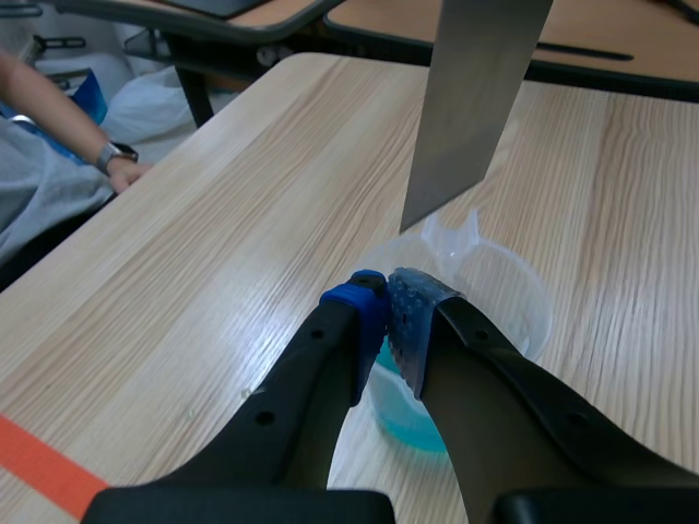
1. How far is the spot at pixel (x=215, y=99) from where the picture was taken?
144.9 centimeters
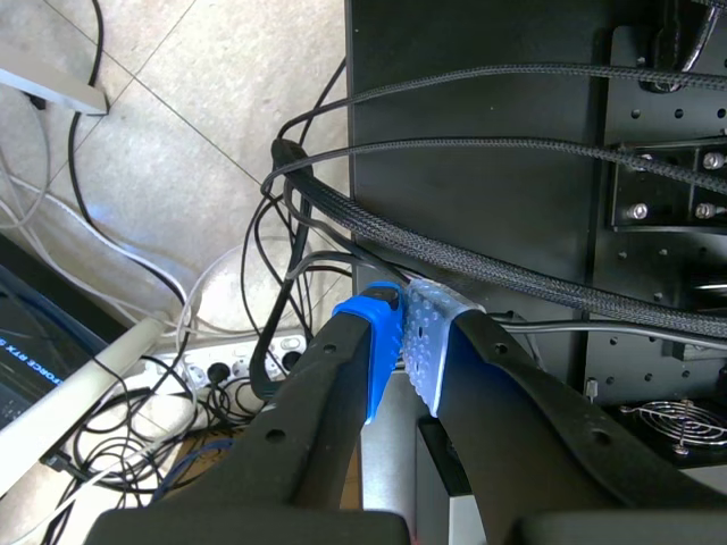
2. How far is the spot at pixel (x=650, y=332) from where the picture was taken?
25.3 centimeters
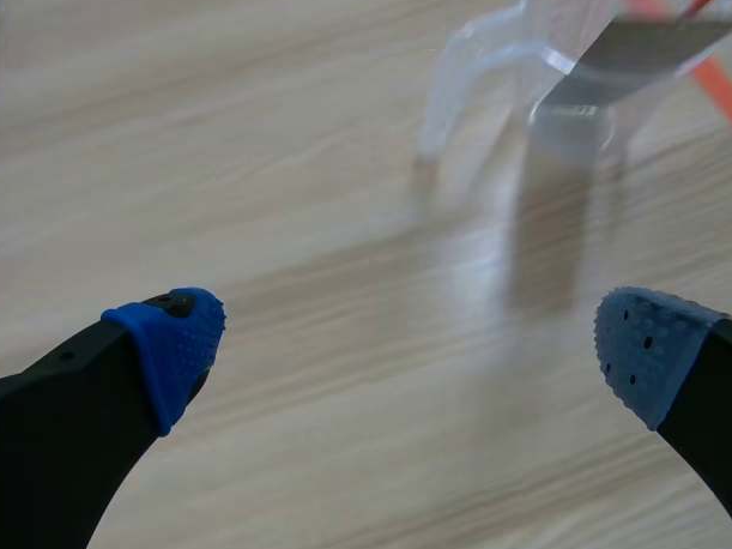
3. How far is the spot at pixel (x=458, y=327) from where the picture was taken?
25.3 centimeters
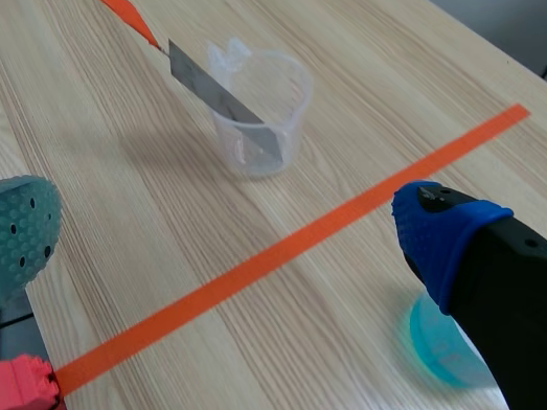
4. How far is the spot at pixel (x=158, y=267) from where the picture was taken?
34.3 centimeters
